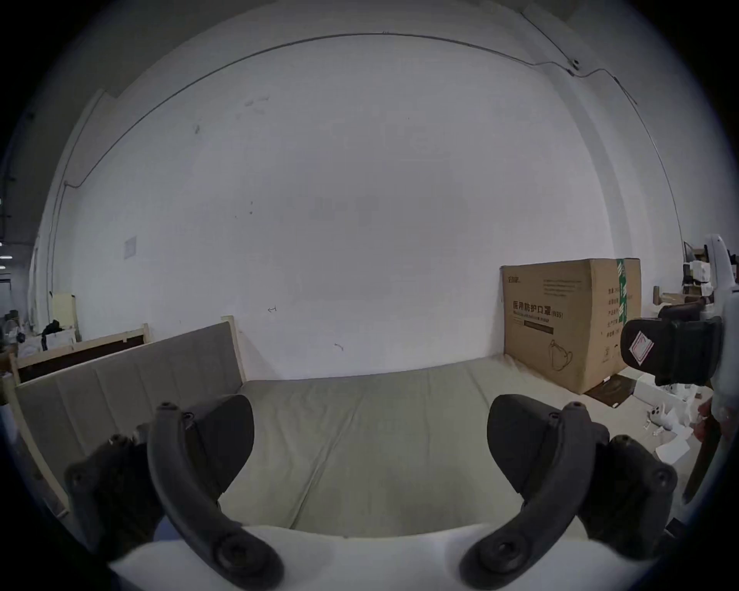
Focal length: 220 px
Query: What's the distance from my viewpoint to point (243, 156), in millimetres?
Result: 1009 mm
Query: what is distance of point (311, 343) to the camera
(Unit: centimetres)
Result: 109.4 cm
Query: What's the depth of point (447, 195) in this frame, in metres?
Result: 1.048 m
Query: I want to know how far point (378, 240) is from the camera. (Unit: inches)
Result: 41.8 in
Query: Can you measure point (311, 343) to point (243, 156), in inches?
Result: 47.2 in
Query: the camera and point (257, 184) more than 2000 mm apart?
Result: no
